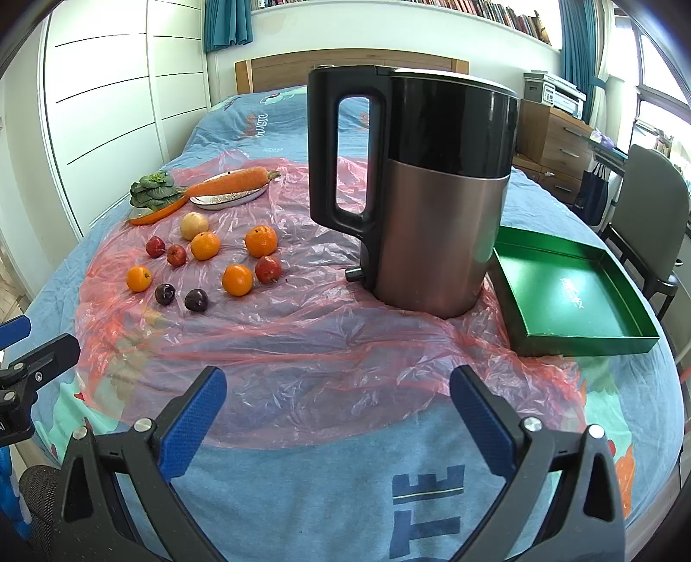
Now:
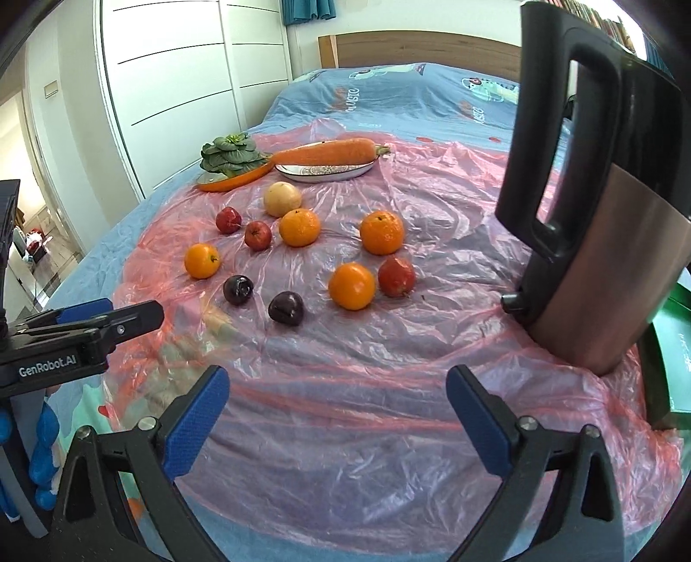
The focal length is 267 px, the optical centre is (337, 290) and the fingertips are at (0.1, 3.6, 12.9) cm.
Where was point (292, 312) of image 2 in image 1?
[199, 302]
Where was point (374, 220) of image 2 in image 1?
[253, 233]
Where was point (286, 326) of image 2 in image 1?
[197, 312]
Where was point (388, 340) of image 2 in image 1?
[261, 310]
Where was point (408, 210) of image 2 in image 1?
[282, 221]
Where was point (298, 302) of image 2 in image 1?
[203, 295]
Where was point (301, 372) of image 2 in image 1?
[205, 336]
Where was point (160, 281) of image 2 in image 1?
[110, 297]
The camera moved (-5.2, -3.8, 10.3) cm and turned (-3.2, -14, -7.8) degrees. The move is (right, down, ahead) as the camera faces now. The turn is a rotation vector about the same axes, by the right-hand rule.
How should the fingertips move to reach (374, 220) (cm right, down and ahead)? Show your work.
In image 1: (253, 233)
Lens distortion: too large to triangulate
Estimated depth ≈ 25.2 cm
Right of the camera ≈ 3.6 cm
Down from the camera ≈ -6.8 cm
From the fingertips = (right, down, depth) - fingertips = (3.6, -6.8, 25.2) - (0.1, 3.6, 12.9) = (3.5, -10.4, 12.3) cm
Between the fingers? no
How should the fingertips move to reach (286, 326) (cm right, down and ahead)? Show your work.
In image 1: (197, 312)
Lens distortion: large, but it has little effect on this depth
Without the rotation = (197, 312) rotated by (3.2, 14, 7.8) degrees = (271, 282)
Disparity in y = 282 - 326 = -44 px
Pixels from centre = 282 - 290 = -8 px
Depth = (focal length · move down - pixels from centre · move ahead) / disparity = (267 · (-3.8) - (-8) · 10.3) / (-44) = (-1014.6 - (-82.4)) / (-44) = -932.2 / (-44) = 21.2 cm
Right of the camera = (x - centre x) · depth / focal length = (286 - 337) · 21.2 / 267 = -4.0 cm
Down from the camera = (y - centre y) · depth / focal length = (326 - 290) · 21.2 / 267 = 2.9 cm
From the fingertips = (right, down, depth) - fingertips = (-4.0, 2.9, 21.2) - (0.1, 3.6, 12.9) = (-4.1, -0.7, 8.3) cm
Between the fingers? no
